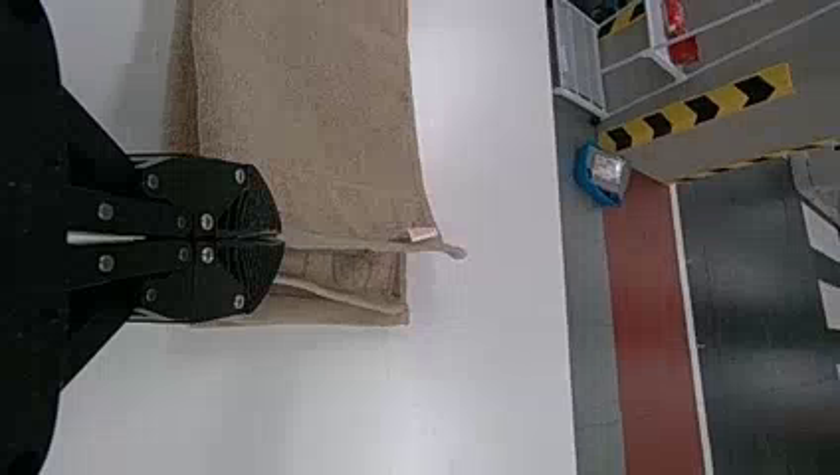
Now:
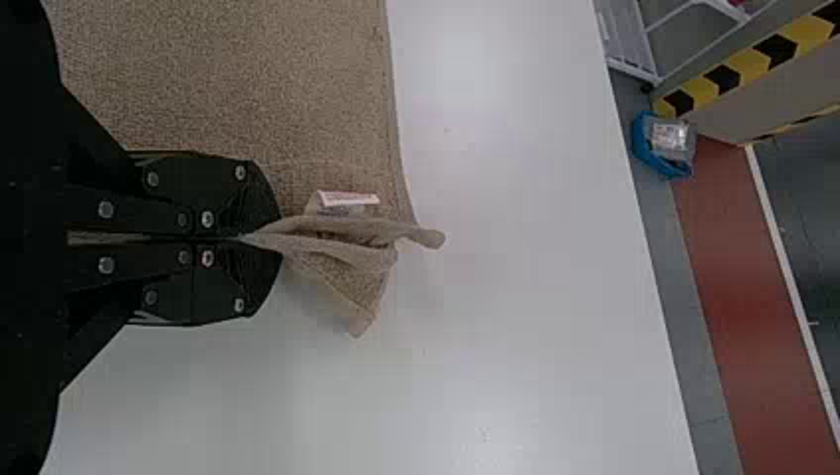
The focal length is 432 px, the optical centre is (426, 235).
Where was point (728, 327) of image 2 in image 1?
[631, 344]
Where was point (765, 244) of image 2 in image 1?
[673, 274]
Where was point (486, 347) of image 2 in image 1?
[437, 362]
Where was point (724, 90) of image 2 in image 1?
[657, 134]
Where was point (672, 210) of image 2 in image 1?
[600, 235]
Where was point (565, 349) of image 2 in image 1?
[493, 367]
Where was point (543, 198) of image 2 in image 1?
[492, 250]
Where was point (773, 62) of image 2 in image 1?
[699, 119]
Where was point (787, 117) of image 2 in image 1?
[705, 166]
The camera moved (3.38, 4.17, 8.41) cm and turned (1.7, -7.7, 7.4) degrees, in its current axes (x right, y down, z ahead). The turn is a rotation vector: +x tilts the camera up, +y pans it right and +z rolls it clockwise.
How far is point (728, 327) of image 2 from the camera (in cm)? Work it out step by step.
Match in image 1: (631, 344)
Lens distortion: small
With the camera's turn undone = (631, 344) rotated by (-1.7, 7.7, -7.4) degrees = (724, 333)
Disparity in y = 333 - 327 = 6 px, too small to triangulate
Depth ~ 192.4 cm
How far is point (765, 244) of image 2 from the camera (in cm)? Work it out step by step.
Match in image 1: (673, 274)
Lens distortion: small
With the camera's turn undone = (673, 274) rotated by (-1.7, 7.7, -7.4) degrees = (762, 252)
Disparity in y = 252 - 244 = 8 px, too small to triangulate
Depth ~ 232.0 cm
